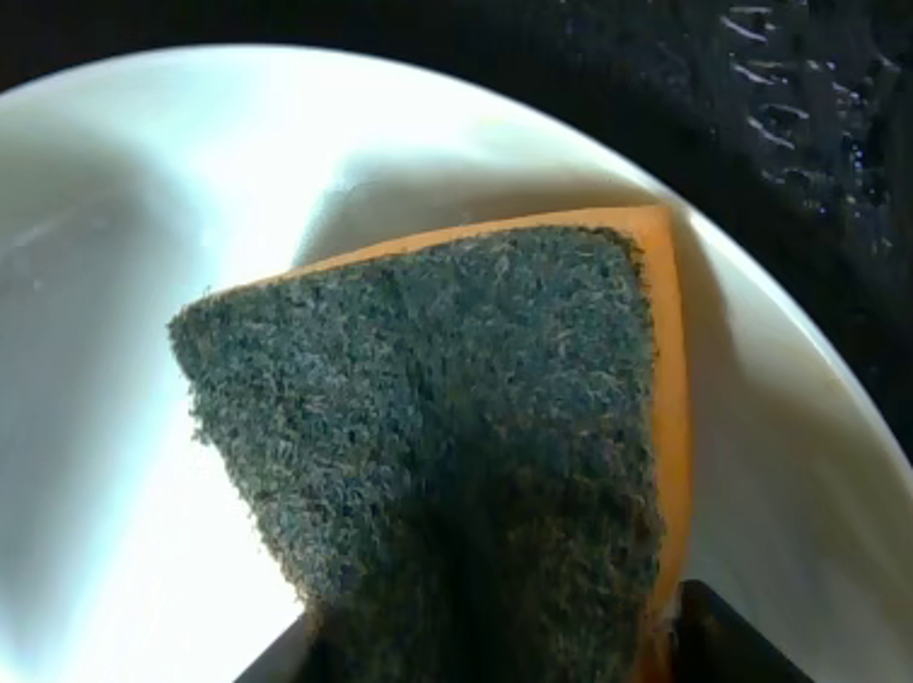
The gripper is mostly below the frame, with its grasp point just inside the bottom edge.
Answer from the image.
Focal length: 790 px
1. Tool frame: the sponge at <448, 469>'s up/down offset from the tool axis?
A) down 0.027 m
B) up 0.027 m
B) up 0.027 m
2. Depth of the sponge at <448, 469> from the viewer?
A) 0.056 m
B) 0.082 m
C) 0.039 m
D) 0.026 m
B) 0.082 m
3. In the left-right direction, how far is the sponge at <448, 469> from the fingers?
Left 0.004 m.
